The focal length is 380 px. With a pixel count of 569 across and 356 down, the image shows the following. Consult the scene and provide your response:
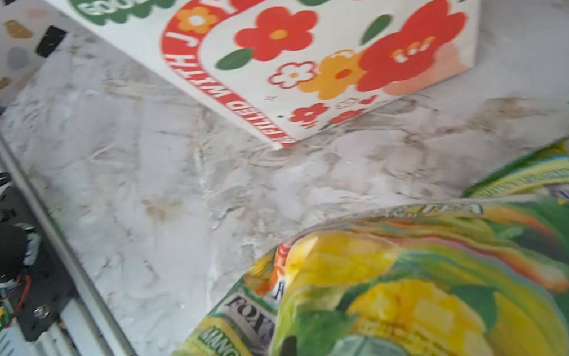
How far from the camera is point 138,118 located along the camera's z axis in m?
0.492

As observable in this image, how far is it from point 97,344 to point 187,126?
233 mm

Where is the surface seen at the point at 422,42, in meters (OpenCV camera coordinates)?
(0.099, -0.092, 0.258)

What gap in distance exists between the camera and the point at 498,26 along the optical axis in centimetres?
34.1

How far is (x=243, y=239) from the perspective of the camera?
0.386m

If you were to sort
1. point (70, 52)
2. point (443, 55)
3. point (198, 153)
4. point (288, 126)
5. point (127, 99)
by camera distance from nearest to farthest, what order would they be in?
point (443, 55)
point (288, 126)
point (198, 153)
point (127, 99)
point (70, 52)

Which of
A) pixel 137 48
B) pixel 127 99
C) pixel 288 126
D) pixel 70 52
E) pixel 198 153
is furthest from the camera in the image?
pixel 70 52

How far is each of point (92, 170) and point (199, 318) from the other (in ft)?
0.793

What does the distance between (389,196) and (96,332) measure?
333 mm

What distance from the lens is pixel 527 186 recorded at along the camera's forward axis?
27.0 cm

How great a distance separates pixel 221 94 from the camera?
0.253 metres

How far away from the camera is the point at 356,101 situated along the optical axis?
0.324m

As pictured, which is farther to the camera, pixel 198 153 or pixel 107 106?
pixel 107 106

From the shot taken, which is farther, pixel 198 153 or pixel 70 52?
pixel 70 52

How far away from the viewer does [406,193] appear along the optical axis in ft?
1.101

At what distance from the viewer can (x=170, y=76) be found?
0.222 meters

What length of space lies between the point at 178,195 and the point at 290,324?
0.358 metres

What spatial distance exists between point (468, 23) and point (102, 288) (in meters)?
0.432

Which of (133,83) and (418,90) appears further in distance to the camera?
(133,83)

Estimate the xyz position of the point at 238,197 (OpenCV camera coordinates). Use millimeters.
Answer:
(-47, 17, 402)

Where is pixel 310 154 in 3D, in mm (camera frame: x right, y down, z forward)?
(27, -24, 383)

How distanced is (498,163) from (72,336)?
18.00 inches

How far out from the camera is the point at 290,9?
194 millimetres
